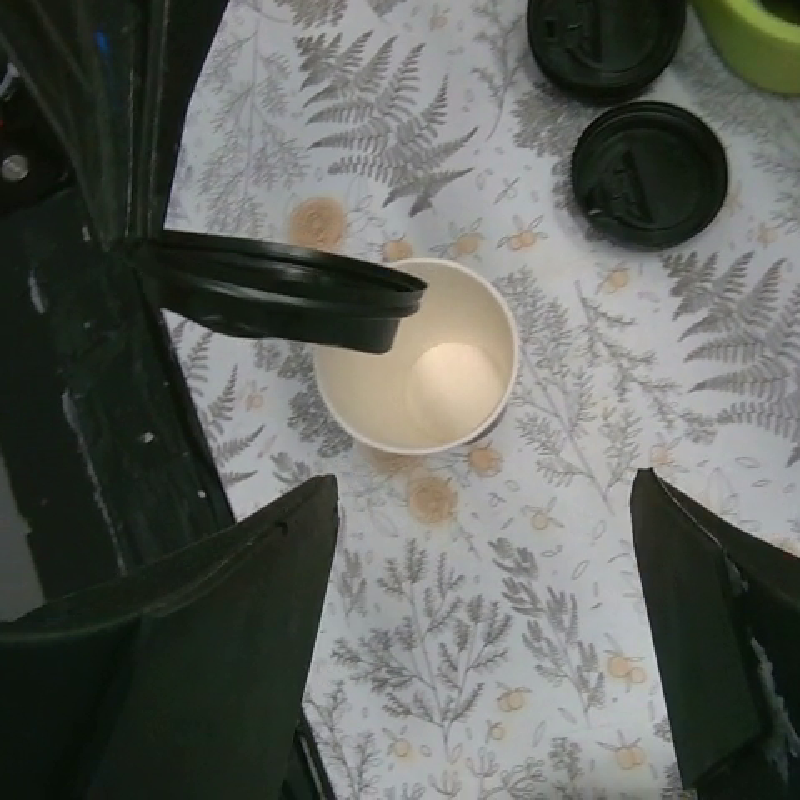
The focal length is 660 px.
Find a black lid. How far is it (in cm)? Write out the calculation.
Position in the image: (250, 290)
Edge pixels: (147, 276), (416, 310)
Span in the image = √((416 − 147)² + (310 − 276)²) = 271 px
Actual span ≈ 7.4 cm
Depth = focal length × actual span ÷ span in the image = 660 × 7.4 ÷ 271 = 18.0 cm
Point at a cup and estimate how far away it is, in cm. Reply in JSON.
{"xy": [425, 399], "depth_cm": 39.1}
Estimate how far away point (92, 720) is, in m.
0.059
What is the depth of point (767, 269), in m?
0.379
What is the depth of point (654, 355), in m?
0.380
